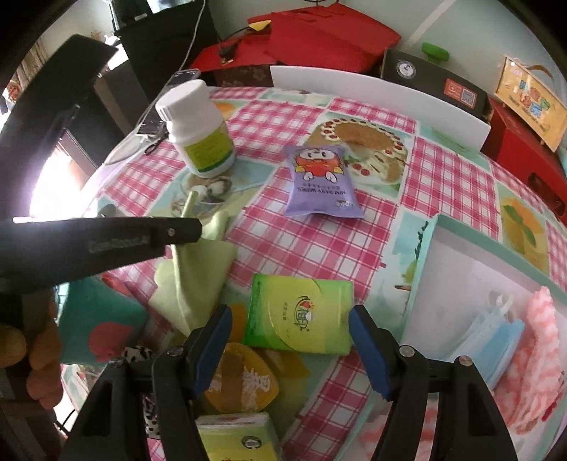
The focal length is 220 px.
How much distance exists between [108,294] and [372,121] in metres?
0.329

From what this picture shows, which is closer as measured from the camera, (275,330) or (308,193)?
(275,330)

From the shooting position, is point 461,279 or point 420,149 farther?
point 420,149

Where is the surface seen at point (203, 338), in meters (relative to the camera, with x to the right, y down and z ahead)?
(-0.035, 0.037, 0.082)

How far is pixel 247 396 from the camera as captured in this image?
10.8 cm

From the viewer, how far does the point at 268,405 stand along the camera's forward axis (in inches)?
4.64

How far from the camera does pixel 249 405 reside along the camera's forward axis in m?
0.106

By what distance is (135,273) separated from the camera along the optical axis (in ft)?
0.584

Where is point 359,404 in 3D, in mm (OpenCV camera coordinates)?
(47, 101, 111)

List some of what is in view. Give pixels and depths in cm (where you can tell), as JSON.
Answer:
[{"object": "green tissue pack", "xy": [301, 319], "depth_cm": 12.0}, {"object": "yellow jelly cup", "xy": [241, 387], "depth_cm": 11.0}, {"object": "teal-rimmed box", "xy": [421, 255], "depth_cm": 12.7}, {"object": "teal card", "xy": [102, 326]}, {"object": "purple wipes packet", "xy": [320, 181], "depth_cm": 17.7}, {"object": "white board", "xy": [379, 89], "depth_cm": 25.1}]

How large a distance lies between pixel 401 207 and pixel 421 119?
216 mm

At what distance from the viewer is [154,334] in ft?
0.495

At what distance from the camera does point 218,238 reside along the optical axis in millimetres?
174

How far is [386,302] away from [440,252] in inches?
2.53

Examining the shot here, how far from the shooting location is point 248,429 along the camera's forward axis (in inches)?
3.33

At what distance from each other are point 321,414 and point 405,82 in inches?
16.11

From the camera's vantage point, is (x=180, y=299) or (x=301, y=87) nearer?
(x=180, y=299)

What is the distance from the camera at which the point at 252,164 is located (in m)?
0.220
